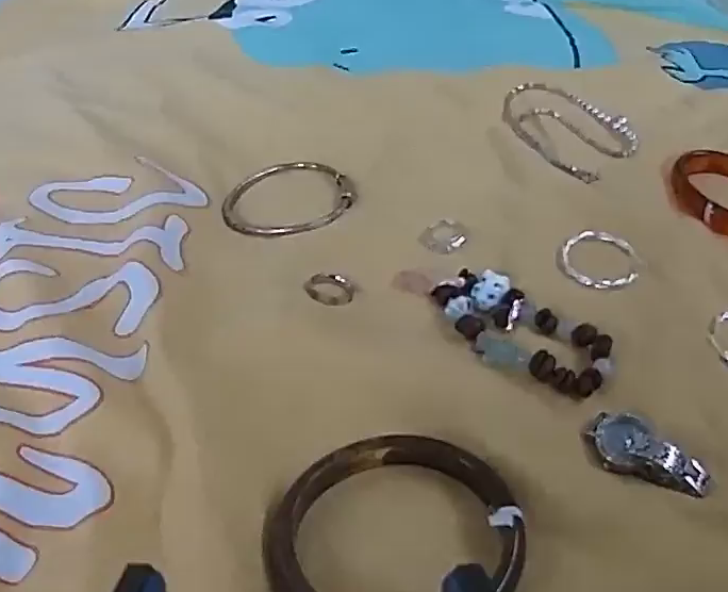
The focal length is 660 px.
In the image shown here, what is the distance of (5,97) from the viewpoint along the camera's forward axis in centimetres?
48.8

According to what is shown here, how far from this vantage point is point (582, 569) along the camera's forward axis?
0.578 ft

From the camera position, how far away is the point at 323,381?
236 mm

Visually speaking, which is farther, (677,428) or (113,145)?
(113,145)

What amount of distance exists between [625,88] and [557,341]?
259mm

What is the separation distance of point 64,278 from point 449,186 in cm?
20.0

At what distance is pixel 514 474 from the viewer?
205mm

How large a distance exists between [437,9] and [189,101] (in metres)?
0.27

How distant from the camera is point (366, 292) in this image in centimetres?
28.5

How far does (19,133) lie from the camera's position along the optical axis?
42.2cm

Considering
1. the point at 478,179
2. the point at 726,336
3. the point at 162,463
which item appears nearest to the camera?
the point at 162,463

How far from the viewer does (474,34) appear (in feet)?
1.69

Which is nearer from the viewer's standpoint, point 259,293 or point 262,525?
point 262,525

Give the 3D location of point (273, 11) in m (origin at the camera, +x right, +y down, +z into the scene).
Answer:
(-0.081, -0.278, 0.586)

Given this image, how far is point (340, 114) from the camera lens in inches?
15.92

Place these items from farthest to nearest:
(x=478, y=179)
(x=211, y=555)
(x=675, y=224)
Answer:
(x=478, y=179) > (x=675, y=224) > (x=211, y=555)

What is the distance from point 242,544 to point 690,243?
25.7 centimetres

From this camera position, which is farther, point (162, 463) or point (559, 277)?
point (559, 277)

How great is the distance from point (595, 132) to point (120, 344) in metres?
0.30

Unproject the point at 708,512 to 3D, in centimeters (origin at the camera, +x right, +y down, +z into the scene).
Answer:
(11.7, 6.7, 18.9)

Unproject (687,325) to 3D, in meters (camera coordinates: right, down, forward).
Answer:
(0.141, 0.008, 0.261)

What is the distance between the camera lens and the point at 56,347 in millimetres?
249

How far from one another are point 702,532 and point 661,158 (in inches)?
9.78
